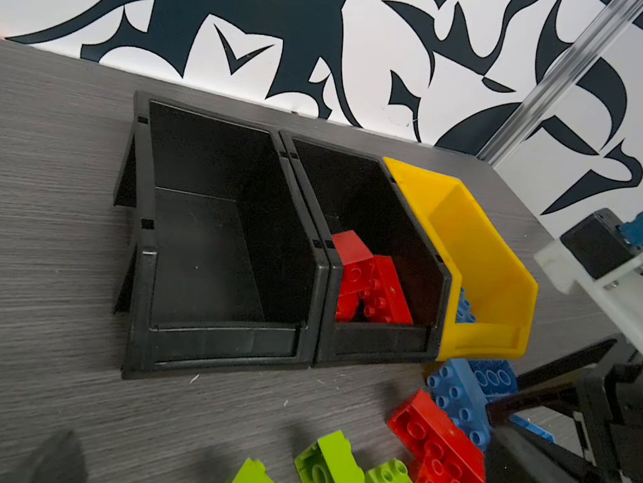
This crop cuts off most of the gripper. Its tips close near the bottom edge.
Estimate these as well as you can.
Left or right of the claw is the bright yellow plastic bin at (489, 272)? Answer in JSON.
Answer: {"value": "right"}
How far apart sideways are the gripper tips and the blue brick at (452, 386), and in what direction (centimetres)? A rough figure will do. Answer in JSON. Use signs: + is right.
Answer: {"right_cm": 14}
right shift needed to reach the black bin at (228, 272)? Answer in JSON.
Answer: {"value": false}
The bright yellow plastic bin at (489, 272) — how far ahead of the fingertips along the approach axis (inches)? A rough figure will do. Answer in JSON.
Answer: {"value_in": 12}
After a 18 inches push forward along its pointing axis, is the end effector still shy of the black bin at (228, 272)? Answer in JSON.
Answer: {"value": false}
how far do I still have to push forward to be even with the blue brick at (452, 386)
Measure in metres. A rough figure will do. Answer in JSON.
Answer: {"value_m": 0.18}
